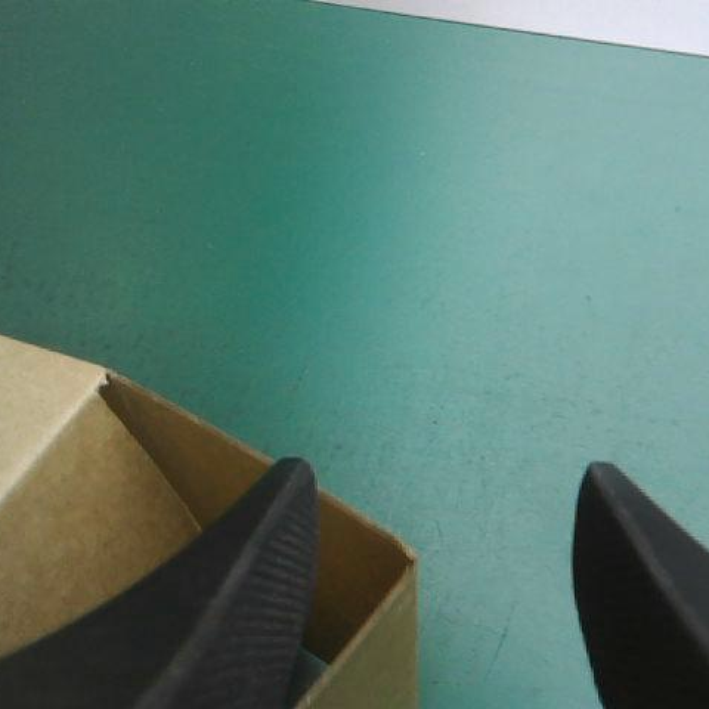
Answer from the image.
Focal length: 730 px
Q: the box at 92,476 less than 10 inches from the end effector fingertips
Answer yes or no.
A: yes
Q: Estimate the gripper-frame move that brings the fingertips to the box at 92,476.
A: 4.1 inches left / 1.8 inches down / 3.3 inches forward
